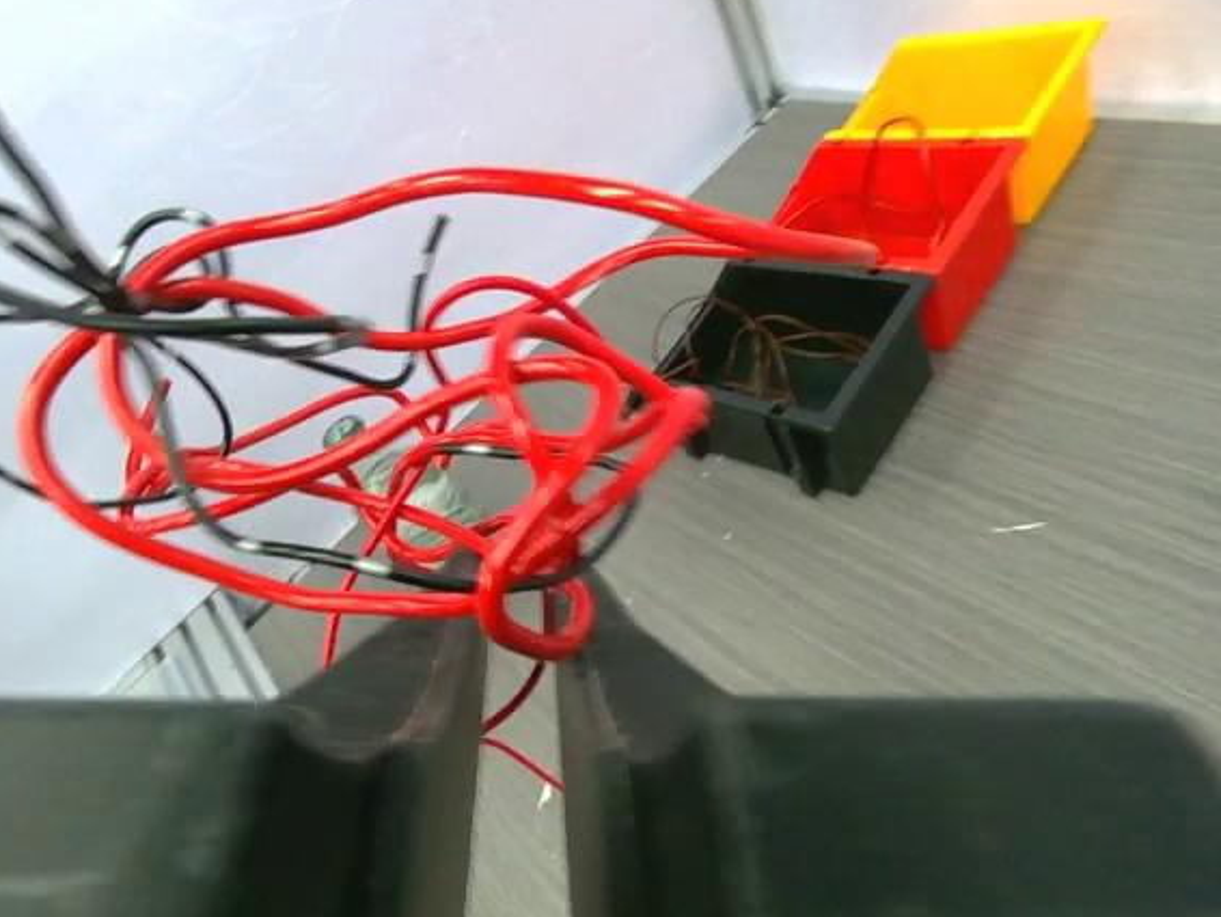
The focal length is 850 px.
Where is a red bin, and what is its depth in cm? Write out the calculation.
Location: (926, 199)
Opposite edges: (820, 145), (1006, 263)
Size in pixels = √((1006 - 820)² + (263 - 145)²) = 220 px
Physical size ≈ 15.4 cm
Distance from the camera = focal length · physical size / size in pixels = 850 · 15.4 / 220 = 59.5 cm
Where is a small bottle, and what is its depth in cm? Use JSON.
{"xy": [436, 493], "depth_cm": 52.6}
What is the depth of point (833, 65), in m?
0.782
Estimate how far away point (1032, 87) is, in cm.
59.1
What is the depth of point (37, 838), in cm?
3.1
